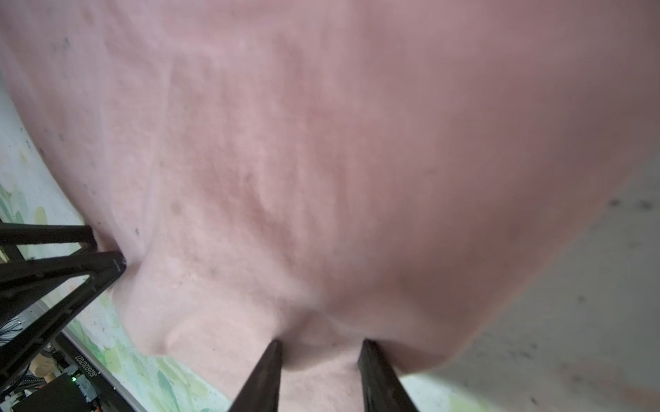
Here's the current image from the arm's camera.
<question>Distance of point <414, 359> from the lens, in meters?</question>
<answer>0.09</answer>
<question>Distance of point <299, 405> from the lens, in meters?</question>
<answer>0.12</answer>
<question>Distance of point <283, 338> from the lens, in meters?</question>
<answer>0.10</answer>
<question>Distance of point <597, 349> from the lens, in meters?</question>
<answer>0.07</answer>
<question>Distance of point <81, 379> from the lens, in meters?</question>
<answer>0.30</answer>
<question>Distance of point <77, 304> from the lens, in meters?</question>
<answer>0.13</answer>
